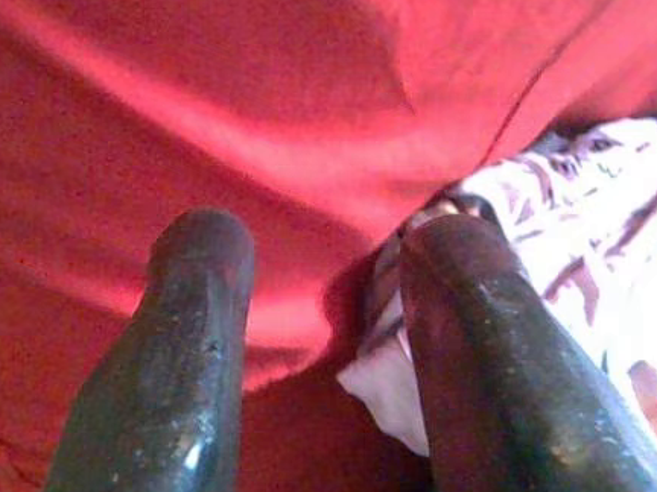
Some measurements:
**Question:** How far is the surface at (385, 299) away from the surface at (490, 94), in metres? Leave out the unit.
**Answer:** 0.174

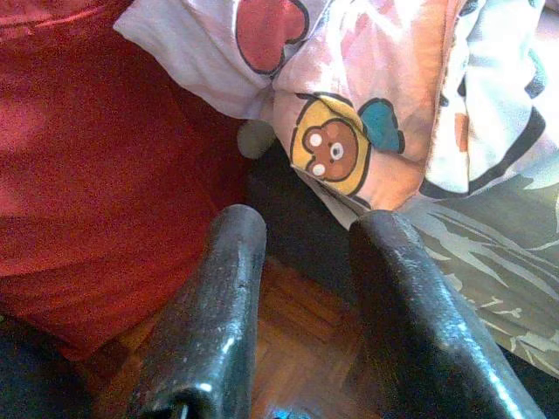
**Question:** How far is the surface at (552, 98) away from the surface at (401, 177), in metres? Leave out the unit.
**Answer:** 0.105

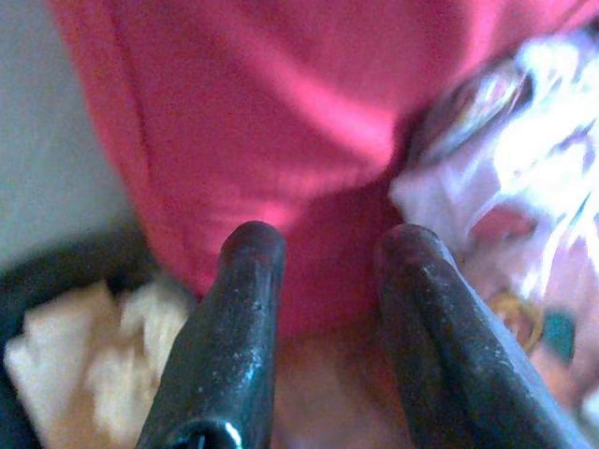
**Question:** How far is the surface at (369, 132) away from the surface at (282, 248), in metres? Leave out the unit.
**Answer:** 0.227

